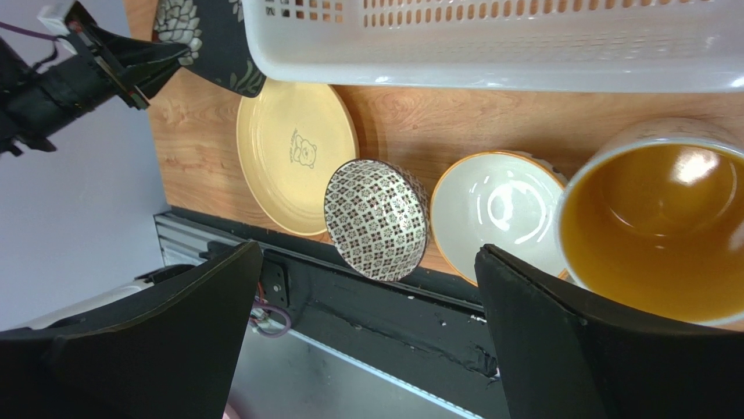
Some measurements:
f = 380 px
Looking at this image, which object is farther from the gripper's fingertips: the yellow-inside mug or the white bowl @ <497, 210>?

yellow-inside mug

Which is closer to the tips of the gripper's fingers, the yellow plate @ <293, 149> or the grey-patterned bowl @ <378, 219>?

grey-patterned bowl

In camera depth, does carrying the plastic bin @ <489, 65> to the grey-patterned bowl @ <378, 219> take it farther from the lens or closer to the lens?

farther

Imagine someone sliding the yellow-inside mug over to the plastic bin @ <489, 65>. Right or left, in the image?

left

In the image, does the white bowl @ <497, 210> appear up or down from the plastic bin @ <489, 65>?

down

